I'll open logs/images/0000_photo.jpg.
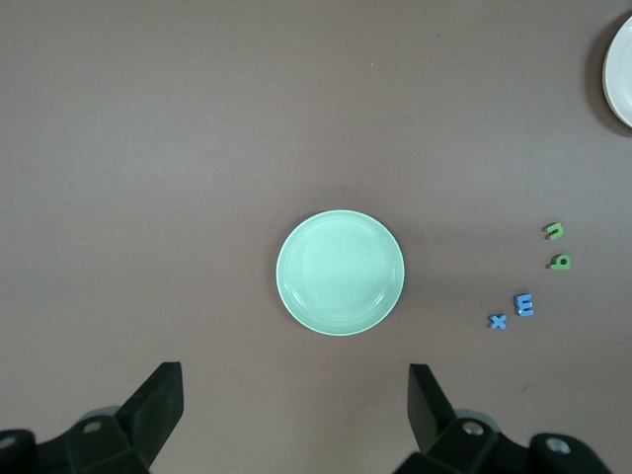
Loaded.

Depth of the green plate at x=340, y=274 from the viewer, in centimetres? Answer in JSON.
{"value_cm": 61.6}

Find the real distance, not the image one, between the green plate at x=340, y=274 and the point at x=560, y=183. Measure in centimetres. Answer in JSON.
{"value_cm": 38.8}

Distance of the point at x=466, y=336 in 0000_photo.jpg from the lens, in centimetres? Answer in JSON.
{"value_cm": 64.5}

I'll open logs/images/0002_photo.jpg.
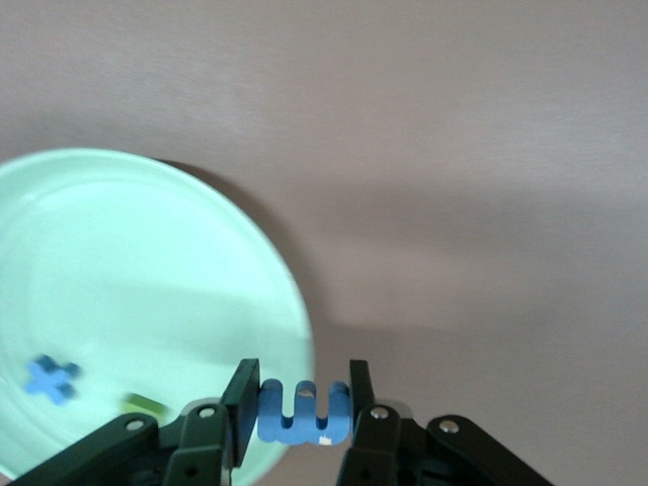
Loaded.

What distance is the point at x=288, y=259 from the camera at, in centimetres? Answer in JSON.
{"value_cm": 21.0}

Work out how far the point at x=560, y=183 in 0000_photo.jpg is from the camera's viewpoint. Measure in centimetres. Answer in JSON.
{"value_cm": 61.8}

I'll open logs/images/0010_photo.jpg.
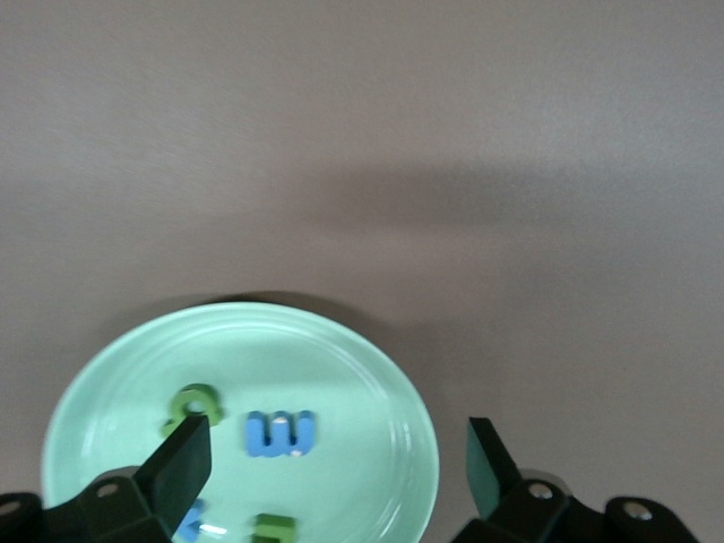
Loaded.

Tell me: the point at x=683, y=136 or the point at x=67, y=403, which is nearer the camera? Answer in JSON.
{"value": "point at x=67, y=403"}

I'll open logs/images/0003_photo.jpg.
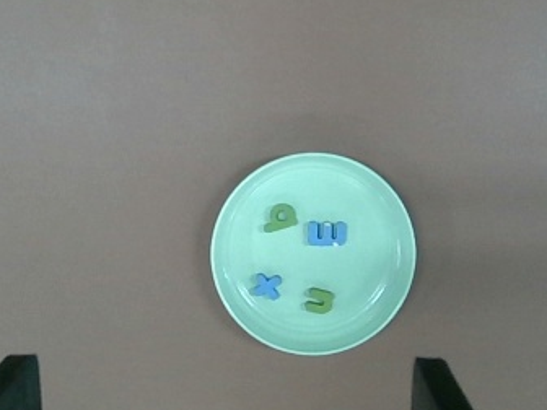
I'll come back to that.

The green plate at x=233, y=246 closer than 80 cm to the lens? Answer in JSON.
{"value": true}

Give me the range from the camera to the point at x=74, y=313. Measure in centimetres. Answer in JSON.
{"value_cm": 64.8}

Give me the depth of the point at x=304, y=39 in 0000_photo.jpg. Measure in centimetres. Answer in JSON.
{"value_cm": 57.4}

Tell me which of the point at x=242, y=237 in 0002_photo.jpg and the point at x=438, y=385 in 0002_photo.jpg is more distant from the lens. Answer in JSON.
{"value": "point at x=438, y=385 in 0002_photo.jpg"}

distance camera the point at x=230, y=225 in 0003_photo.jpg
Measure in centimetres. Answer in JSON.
{"value_cm": 62.9}

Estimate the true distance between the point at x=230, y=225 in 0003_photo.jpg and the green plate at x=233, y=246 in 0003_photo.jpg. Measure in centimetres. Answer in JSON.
{"value_cm": 2.2}

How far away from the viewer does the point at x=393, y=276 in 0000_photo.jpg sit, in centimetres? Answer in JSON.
{"value_cm": 61.2}

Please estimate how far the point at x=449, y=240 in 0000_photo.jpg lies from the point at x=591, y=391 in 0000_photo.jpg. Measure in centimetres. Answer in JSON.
{"value_cm": 38.1}

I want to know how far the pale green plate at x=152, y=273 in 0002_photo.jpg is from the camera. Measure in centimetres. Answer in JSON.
{"value_cm": 20.8}

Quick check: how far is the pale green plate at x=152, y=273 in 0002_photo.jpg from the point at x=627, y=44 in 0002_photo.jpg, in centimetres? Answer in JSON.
{"value_cm": 26.0}

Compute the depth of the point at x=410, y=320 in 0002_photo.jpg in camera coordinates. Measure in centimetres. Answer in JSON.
{"value_cm": 21.7}

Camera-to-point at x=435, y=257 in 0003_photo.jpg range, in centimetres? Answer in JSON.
{"value_cm": 65.2}

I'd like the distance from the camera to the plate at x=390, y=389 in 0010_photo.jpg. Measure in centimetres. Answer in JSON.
{"value_cm": 23.4}

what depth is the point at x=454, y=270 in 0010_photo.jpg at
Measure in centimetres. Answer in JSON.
{"value_cm": 24.0}

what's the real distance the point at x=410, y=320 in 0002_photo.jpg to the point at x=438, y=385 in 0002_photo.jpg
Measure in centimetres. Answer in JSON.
{"value_cm": 4.4}

